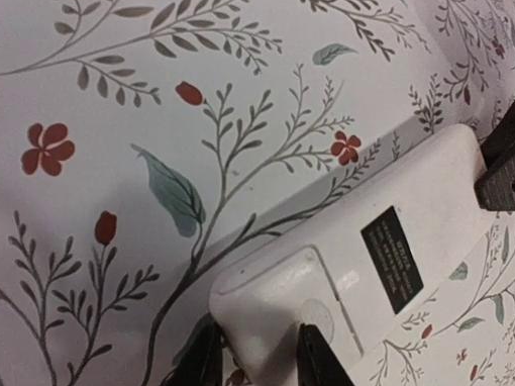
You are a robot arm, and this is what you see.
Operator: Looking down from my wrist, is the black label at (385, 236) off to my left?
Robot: nope
